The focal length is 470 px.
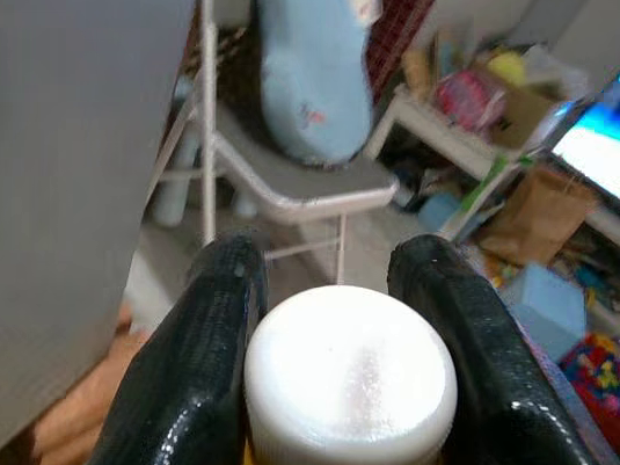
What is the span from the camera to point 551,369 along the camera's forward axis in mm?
64

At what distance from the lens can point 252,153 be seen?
89.8 cm

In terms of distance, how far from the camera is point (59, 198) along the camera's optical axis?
0.42 metres

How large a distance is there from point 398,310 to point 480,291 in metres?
0.01

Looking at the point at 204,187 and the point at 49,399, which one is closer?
the point at 49,399

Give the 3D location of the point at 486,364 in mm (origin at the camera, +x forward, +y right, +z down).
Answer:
(61, 23, 17)

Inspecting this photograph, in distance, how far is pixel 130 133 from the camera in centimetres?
43.5

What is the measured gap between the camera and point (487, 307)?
70mm

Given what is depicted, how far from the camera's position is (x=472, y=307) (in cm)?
7.0

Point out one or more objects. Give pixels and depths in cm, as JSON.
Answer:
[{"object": "bottle", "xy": [348, 379], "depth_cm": 6.2}]

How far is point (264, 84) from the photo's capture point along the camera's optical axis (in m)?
0.88

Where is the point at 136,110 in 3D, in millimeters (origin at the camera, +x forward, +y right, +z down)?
(421, -160, -112)

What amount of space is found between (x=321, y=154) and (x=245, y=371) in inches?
34.60

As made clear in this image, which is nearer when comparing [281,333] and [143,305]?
[281,333]

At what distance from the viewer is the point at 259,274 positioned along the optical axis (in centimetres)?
8.1

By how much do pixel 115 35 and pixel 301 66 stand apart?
57.4 cm

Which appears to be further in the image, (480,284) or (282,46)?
(282,46)

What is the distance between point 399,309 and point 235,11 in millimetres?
912
